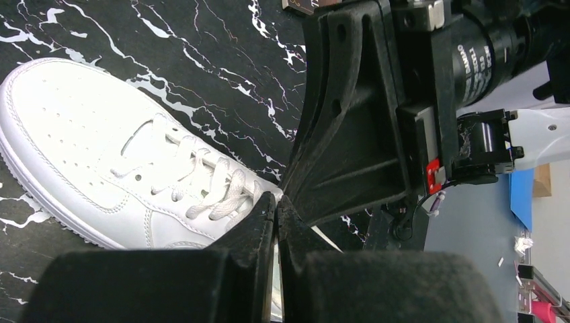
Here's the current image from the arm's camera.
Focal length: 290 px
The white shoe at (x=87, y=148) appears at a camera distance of 0.17 metres.
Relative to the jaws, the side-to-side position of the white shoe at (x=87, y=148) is 0.11 metres to the left.
